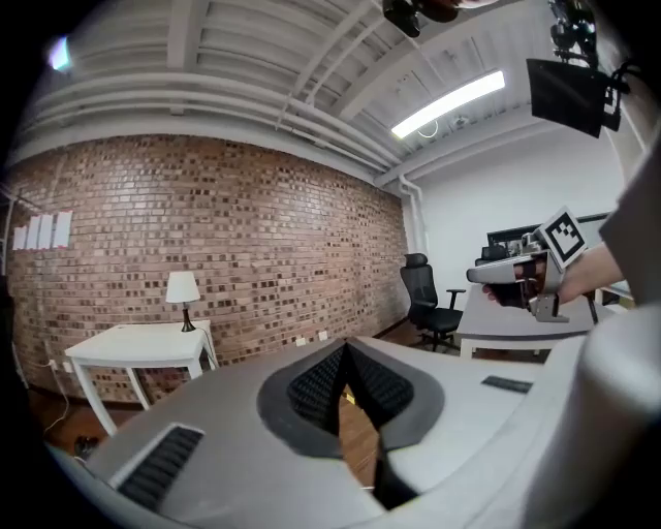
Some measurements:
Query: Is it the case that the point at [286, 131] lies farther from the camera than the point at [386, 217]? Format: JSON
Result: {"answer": false}
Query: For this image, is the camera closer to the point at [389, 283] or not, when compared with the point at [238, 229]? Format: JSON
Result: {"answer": false}
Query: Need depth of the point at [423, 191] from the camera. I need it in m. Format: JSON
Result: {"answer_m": 2.32}
